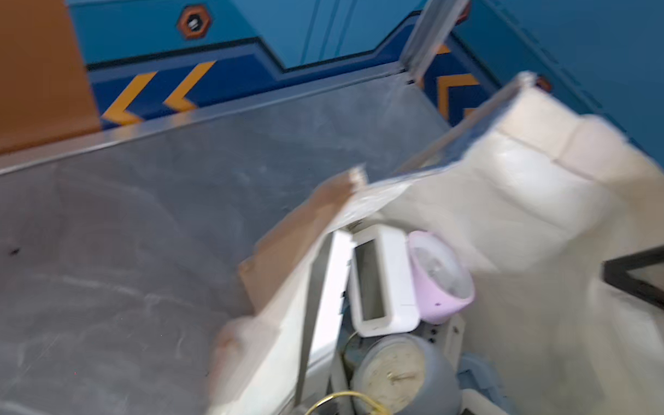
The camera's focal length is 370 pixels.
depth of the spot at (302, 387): 306 millimetres
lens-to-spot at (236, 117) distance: 555 millimetres
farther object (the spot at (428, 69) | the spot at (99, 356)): the spot at (428, 69)
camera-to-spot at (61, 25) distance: 378 millimetres
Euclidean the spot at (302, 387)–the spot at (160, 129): 381 millimetres
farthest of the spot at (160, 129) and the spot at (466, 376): the spot at (160, 129)
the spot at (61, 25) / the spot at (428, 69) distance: 629 millimetres
